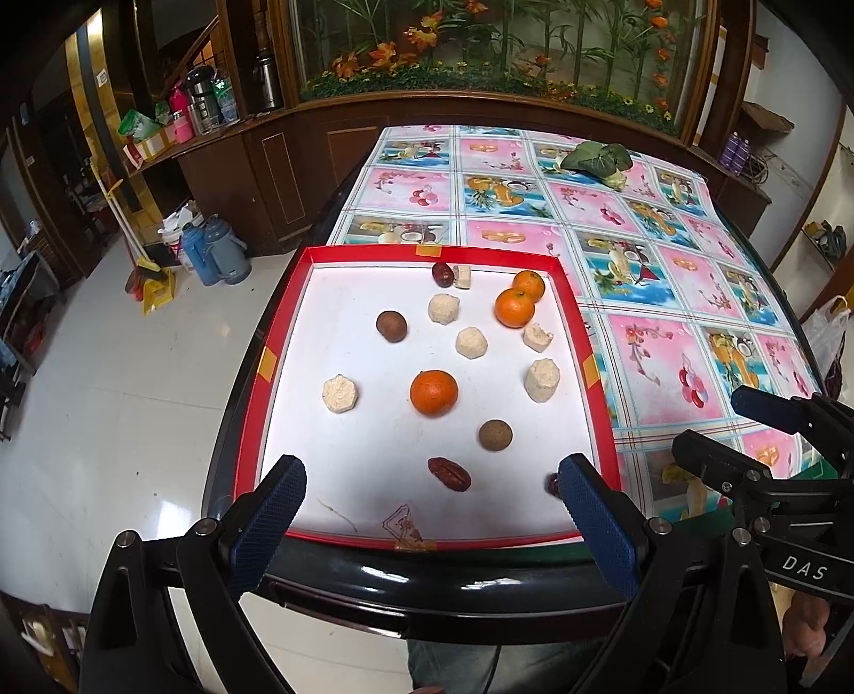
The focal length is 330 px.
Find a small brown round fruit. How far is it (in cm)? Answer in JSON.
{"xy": [389, 321], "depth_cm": 27.9}
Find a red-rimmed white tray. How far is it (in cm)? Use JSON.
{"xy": [372, 493], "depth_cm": 22.2}
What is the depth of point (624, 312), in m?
0.324
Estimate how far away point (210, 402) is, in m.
1.103
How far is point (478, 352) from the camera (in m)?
0.277
